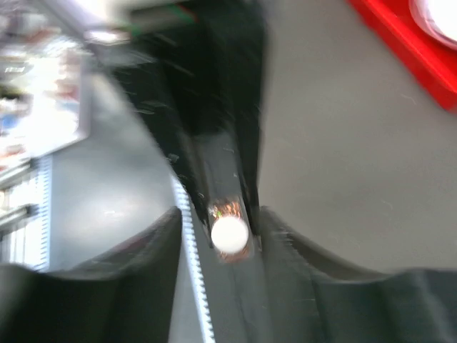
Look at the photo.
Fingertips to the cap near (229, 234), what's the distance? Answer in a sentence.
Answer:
The cap near (229, 234) sits 1.5 cm from the gripper's fingertips.
